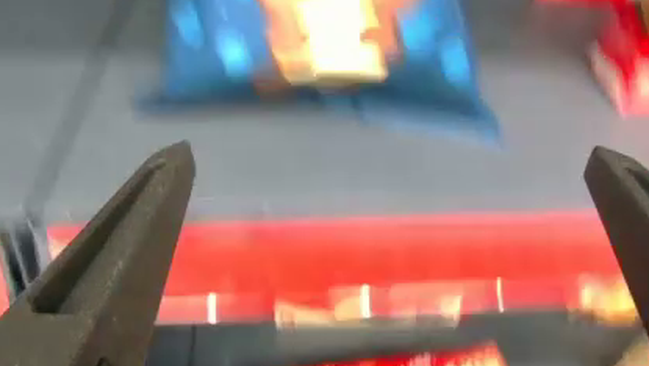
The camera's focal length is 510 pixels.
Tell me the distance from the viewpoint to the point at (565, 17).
0.413 metres

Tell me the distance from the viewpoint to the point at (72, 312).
0.080 metres

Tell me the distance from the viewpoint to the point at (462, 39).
0.264 metres

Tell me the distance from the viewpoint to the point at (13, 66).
0.321 metres

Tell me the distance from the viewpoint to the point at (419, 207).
0.256 metres

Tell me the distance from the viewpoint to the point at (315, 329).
0.659 metres

